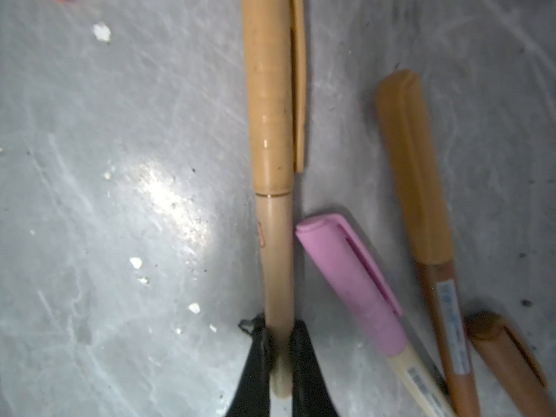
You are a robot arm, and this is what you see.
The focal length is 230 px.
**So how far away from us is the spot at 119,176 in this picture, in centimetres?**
Measured from the camera, the spot at 119,176 is 7.5 cm away.

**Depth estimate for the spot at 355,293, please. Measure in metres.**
The spot at 355,293 lies at roughly 0.076 m from the camera.

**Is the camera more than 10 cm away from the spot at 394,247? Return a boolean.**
False

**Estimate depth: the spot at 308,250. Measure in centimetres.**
The depth of the spot at 308,250 is 7.4 cm.

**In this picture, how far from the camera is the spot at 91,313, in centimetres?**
Relative to the camera, the spot at 91,313 sits at a depth of 8.9 cm.

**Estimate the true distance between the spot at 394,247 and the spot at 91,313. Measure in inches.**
Straight-line distance, the spot at 394,247 to the spot at 91,313: 4.5 in.

